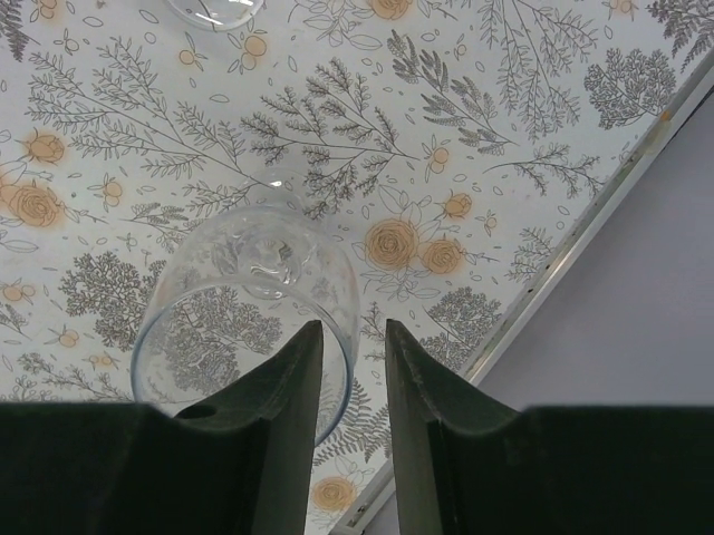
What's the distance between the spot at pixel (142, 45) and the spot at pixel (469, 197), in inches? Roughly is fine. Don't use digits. Nine inches.
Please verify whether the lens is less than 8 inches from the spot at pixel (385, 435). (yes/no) No.
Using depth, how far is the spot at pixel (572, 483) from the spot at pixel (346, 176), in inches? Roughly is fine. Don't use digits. Eleven inches.
